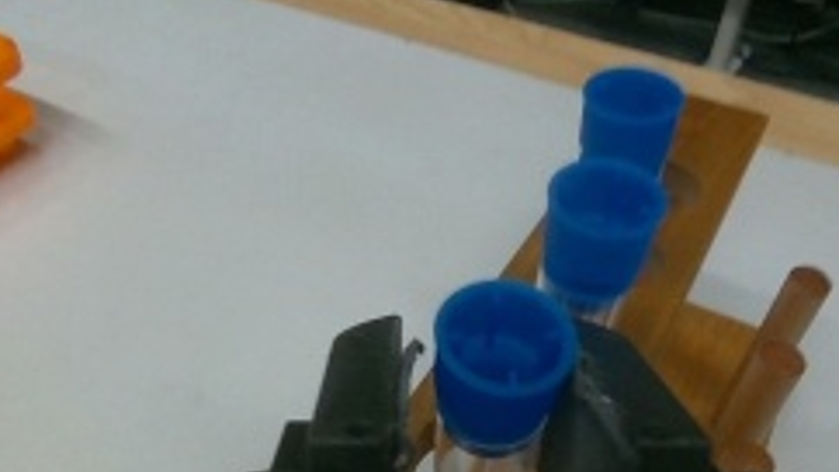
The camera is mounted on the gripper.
Question: Does the blue cap @ column 500, row 327 surpass 1in in width? (Y/N)
Answer: N

Question: Say the depth of the blue cap @ column 500, row 327. [inches] No need to be exact.
Answer: 3in

